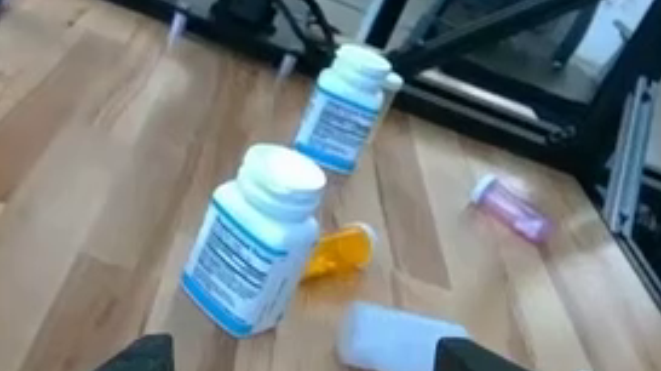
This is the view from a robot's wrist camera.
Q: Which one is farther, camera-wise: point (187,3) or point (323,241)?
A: Point (187,3)
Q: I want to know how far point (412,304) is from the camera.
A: 471 millimetres
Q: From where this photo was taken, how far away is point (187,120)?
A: 568 millimetres
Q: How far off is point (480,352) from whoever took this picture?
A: 100 millimetres
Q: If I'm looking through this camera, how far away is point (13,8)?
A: 621 millimetres
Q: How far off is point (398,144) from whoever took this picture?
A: 695 millimetres
